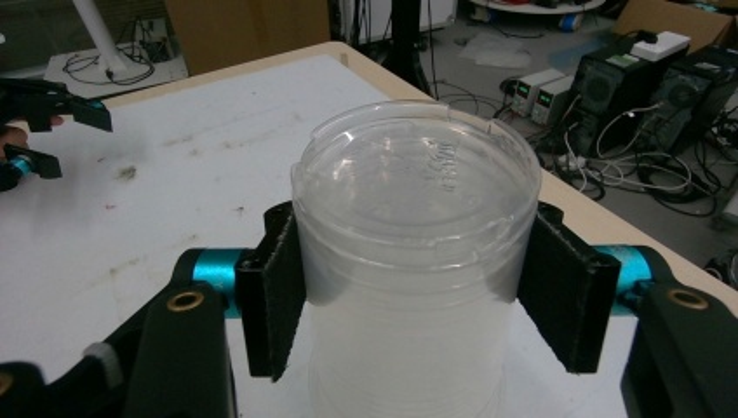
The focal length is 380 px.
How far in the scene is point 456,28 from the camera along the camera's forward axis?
256.9 centimetres

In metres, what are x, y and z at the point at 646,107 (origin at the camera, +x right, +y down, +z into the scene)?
(1.033, -0.377, 1.394)

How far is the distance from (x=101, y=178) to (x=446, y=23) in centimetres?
233.1

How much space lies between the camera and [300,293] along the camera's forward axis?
9.3 cm

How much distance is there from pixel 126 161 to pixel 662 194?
1.619 m

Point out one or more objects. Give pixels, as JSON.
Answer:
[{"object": "uppermost cup", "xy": [416, 204]}]

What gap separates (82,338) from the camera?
27.7 cm

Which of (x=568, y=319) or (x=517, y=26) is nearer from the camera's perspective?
(x=568, y=319)

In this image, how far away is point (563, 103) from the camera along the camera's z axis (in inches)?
61.48

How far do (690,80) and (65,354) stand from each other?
1674 mm

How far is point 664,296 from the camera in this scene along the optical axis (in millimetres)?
65

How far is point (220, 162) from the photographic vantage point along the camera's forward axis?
43.0cm

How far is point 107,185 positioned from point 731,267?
154.0 cm

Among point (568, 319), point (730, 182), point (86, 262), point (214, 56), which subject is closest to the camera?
point (568, 319)

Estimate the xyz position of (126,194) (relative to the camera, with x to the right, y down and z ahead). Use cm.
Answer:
(-25.5, -1.5, 39.6)

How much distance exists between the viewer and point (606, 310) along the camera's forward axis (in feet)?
0.238

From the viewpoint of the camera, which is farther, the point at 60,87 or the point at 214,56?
the point at 214,56

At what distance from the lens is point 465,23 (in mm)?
2633
